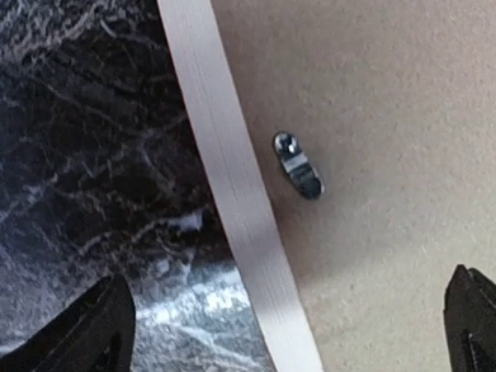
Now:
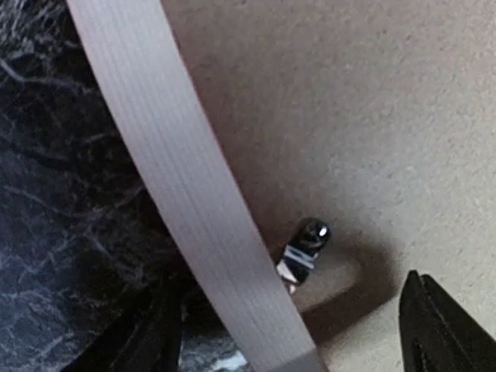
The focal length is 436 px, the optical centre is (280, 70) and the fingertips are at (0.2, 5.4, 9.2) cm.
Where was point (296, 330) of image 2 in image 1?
[275, 242]
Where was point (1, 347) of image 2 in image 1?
[47, 243]
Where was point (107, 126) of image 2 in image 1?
[167, 71]
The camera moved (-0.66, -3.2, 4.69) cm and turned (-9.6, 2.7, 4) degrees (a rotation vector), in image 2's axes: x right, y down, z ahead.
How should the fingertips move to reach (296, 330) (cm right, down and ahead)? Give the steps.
Same point in image 1: (275, 242)
Lens distortion: too large to triangulate
Depth by eye ≈ 8.7 cm
Right of the camera ≈ 0.4 cm
Down from the camera ≈ 5.9 cm
From the fingertips = (right, down, depth) − fingertips = (0.4, 5.9, 8.7) − (0.2, 5.4, 9.2) = (0.2, 0.5, -0.5) cm
Is that point where the fingertips would close? yes
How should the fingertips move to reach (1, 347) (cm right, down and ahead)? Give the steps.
Same point in image 1: (47, 243)
Lens distortion: too large to triangulate
Depth by eye ≈ 8.5 cm
Right of the camera ≈ -7.6 cm
Down from the camera ≈ 7.5 cm
From the fingertips = (right, down, depth) − fingertips = (-7.6, 7.5, 8.5) − (0.2, 5.4, 9.2) = (-7.8, 2.1, -0.7) cm
Is that point where the fingertips would close? no
